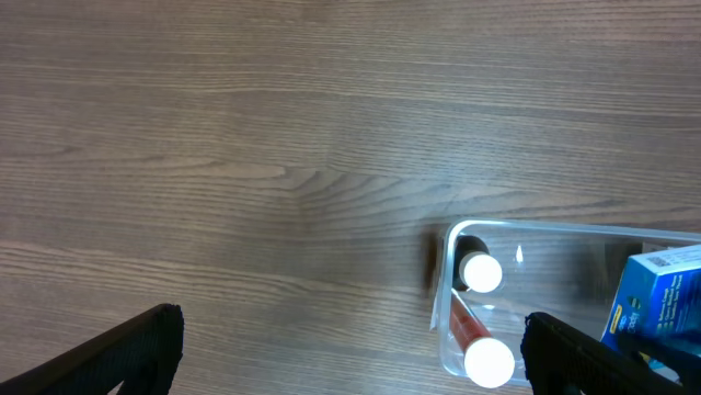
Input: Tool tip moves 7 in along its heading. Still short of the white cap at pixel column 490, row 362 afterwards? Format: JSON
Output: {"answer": false}
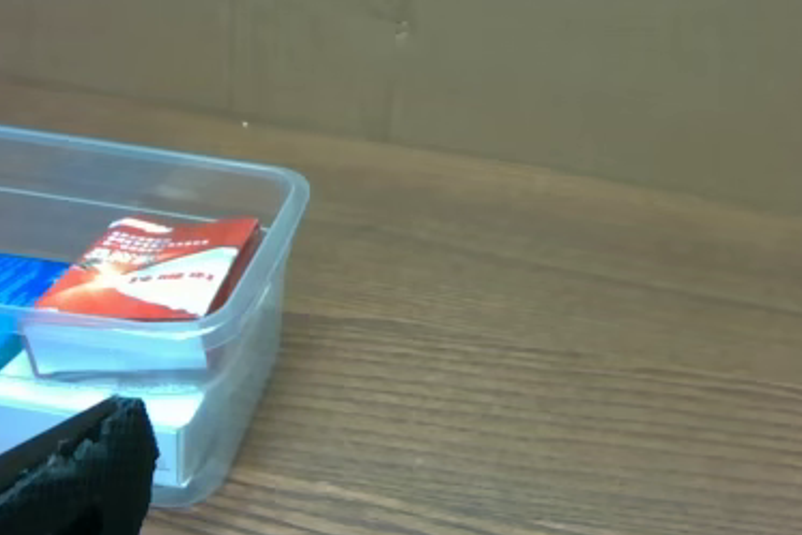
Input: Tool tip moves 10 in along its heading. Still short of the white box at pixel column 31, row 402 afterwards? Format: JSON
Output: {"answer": false}
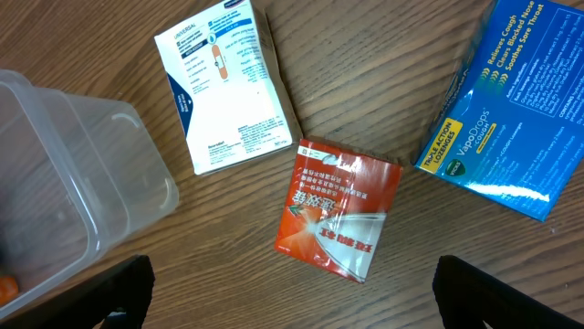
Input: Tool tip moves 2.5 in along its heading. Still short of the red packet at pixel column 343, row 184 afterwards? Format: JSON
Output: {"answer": true}
